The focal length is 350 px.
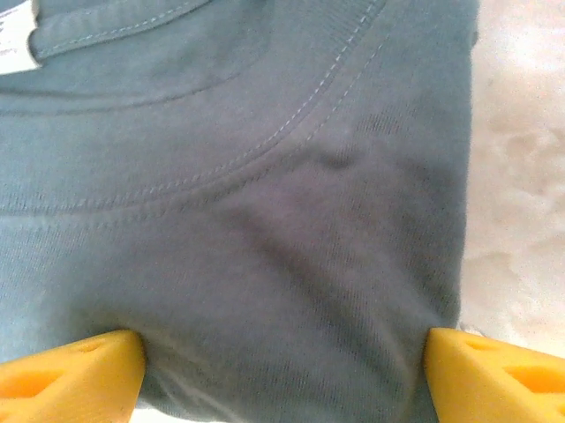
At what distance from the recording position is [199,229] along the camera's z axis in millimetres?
99

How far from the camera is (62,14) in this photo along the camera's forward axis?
0.11 meters

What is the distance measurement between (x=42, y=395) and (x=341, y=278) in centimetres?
7.0

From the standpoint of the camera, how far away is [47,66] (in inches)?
4.38

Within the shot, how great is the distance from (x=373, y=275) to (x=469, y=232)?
0.144ft

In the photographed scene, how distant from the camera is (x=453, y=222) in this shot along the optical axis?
0.10 meters

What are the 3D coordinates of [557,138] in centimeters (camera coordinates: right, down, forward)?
(9.0, -2.5, 11.3)

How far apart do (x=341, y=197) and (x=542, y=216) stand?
71 millimetres

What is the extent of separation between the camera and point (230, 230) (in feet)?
0.33

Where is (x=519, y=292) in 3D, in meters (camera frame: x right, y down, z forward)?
(0.079, 0.026, 0.115)

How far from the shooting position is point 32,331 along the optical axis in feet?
0.32

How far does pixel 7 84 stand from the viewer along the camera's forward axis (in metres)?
0.11

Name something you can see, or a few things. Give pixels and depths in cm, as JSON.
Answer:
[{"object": "white label", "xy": [16, 39], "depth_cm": 11.1}, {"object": "collar seams", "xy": [265, 167], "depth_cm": 10.1}]

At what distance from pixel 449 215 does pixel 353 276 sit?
36 millimetres

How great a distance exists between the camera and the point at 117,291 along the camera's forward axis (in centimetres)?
9.5
